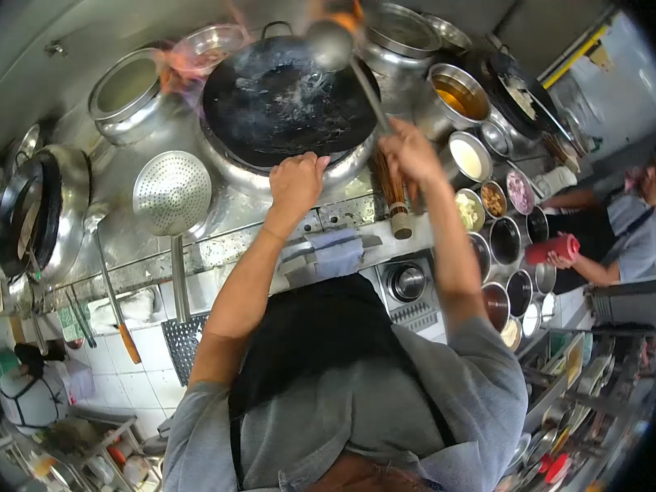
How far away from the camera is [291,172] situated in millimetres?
404

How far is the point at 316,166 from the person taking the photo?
0.433 metres

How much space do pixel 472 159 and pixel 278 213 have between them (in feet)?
2.135

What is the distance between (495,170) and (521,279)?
1.420ft

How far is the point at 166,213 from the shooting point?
0.579 metres

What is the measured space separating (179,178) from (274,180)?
0.359 m

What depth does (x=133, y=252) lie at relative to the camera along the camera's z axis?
1.893 feet

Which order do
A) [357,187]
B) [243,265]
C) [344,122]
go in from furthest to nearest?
[357,187] → [344,122] → [243,265]

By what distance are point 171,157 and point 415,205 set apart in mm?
601

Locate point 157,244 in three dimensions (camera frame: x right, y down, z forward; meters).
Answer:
(-0.474, -0.001, 0.593)

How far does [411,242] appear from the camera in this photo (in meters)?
0.628

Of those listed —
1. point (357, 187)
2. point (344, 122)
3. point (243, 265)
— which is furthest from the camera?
point (357, 187)

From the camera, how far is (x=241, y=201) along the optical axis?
64.4cm

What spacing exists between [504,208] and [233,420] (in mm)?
819

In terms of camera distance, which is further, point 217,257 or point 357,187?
point 357,187

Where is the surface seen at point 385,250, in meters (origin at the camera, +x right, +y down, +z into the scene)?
(0.142, 0.013, 0.619)

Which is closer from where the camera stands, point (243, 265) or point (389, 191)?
point (243, 265)

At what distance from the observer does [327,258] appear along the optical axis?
575mm

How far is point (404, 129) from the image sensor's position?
1.274 ft

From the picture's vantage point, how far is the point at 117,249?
0.566 m

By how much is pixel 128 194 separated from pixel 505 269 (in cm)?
122.6

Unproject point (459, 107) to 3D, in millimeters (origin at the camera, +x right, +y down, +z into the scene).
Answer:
(416, -418, 617)
